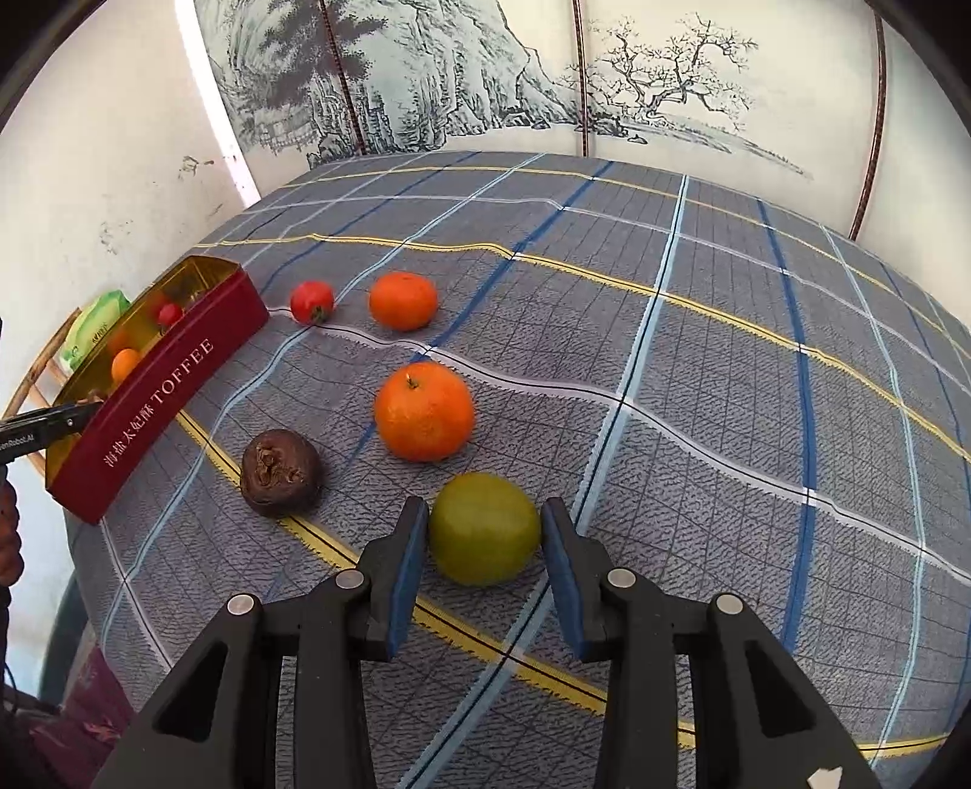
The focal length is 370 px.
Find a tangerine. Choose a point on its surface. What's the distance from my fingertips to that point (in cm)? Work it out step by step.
Where the fingertips would meet: at (486, 514), depth: about 12.9 cm
Tangerine: at (423, 406), depth: about 13.9 cm
Forward = object depth - fingertip depth = 13.9 - 12.9 = 1.0 cm
Right of the fingertips: about -2.4 cm
Down from the fingertips: about -3.8 cm
Straight-line distance = sqrt(forward^2 + right^2 + down^2) = sqrt(1.0^2 + (-2.4)^2 + (-3.8)^2) = 4.6 cm
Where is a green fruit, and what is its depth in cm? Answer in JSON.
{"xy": [483, 524], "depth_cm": 10.5}
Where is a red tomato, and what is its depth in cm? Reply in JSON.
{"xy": [311, 300], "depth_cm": 21.9}
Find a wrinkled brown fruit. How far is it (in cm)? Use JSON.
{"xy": [281, 477], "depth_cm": 13.8}
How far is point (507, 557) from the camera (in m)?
0.105
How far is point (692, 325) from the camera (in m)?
0.192
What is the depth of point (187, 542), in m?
0.143
